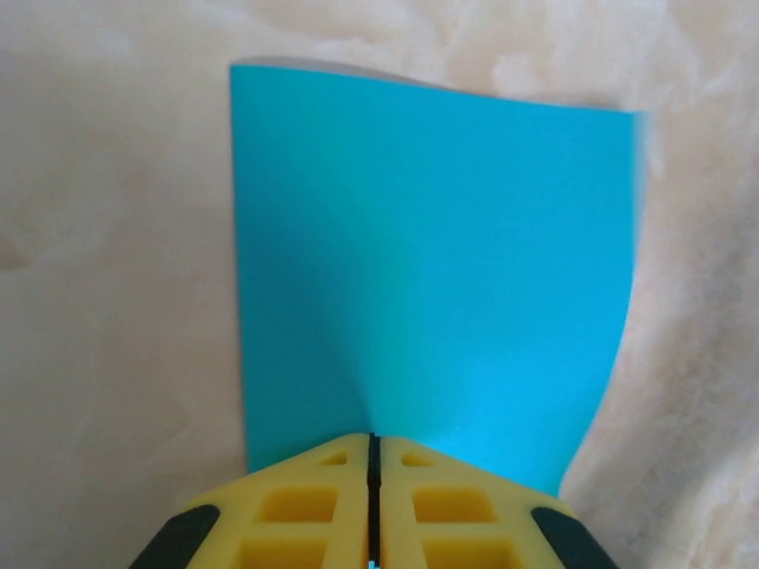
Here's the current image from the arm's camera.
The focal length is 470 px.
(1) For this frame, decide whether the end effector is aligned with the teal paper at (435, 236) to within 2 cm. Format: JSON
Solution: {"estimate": false}
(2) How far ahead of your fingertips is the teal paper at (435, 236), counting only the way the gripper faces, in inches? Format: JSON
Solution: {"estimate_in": 0.8}
